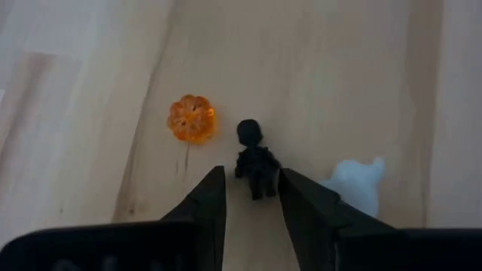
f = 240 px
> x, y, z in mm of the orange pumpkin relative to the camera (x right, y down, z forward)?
(-24, -9, 116)
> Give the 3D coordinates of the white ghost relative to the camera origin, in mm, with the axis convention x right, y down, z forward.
(48, 20, 105)
